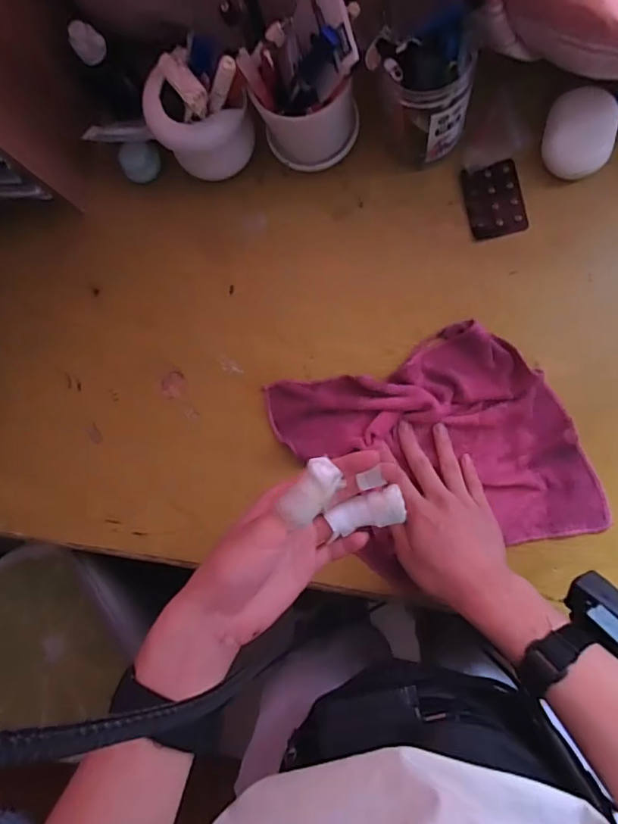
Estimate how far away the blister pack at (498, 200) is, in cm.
51.4
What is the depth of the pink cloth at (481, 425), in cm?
50.0
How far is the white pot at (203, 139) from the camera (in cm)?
51.7
